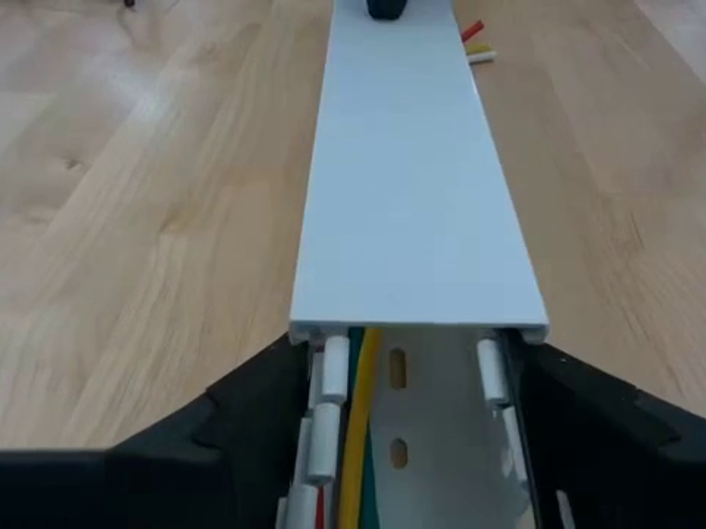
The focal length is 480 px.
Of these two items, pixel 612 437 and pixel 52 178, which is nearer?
pixel 612 437

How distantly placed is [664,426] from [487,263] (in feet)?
0.155

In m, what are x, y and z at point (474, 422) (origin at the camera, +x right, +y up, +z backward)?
(0.032, -0.042, -0.125)

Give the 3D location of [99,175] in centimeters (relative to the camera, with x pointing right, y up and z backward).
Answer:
(-10.5, 3.7, -20.0)

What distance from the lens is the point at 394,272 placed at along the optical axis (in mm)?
100

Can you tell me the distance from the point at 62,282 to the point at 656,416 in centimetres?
17.0

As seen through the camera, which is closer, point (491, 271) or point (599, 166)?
point (491, 271)

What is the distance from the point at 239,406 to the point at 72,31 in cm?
32.0

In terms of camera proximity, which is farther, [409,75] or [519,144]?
[519,144]

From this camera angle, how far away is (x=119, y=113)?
23.2 cm

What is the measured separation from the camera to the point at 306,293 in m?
0.096

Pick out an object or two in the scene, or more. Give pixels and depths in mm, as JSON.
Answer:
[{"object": "smooth white lid", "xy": [416, 175], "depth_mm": 123}]

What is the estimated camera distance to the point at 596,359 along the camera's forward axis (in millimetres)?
140

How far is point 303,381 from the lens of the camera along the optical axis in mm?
94

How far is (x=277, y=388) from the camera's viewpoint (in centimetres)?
7.9

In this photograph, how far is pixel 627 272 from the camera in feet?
0.534

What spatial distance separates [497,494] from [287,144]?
0.163 metres

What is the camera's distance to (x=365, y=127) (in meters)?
0.140
